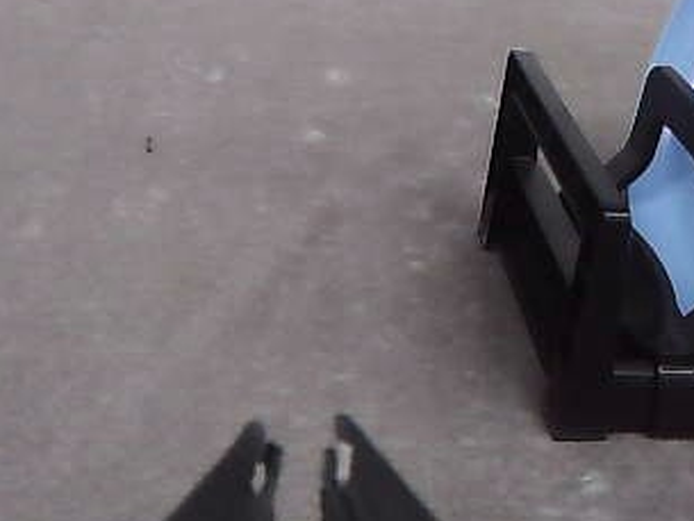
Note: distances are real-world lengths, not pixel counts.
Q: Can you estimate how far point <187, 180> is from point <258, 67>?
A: That's roughly 13.5cm.
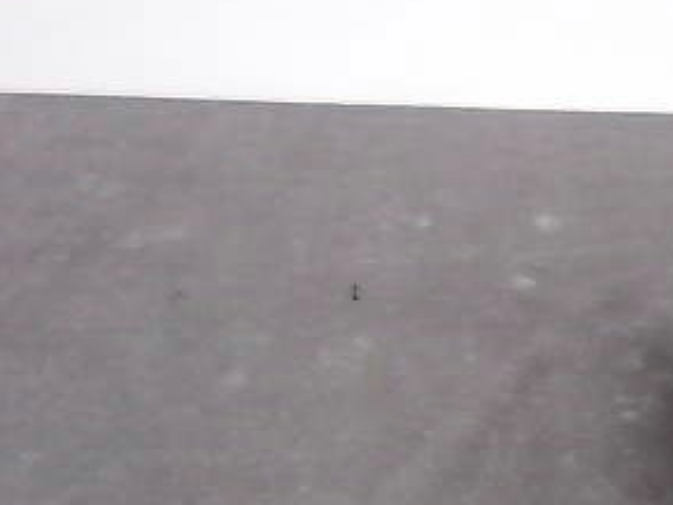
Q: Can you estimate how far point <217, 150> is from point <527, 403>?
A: That's roughly 32.4cm.
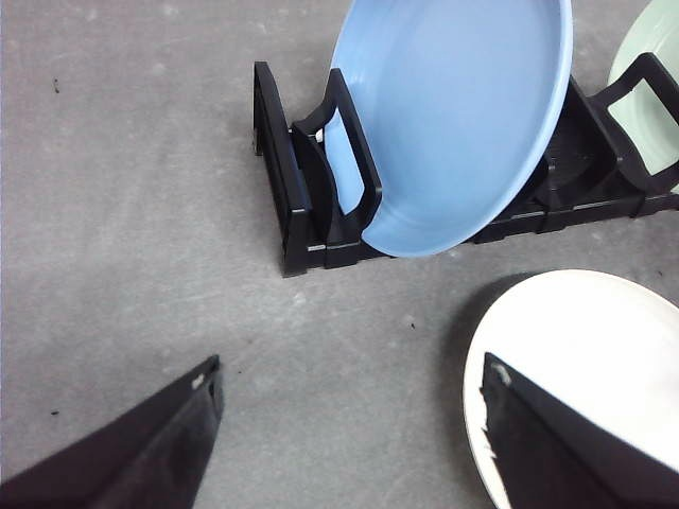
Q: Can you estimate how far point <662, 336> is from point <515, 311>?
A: That's roughly 11.4cm.
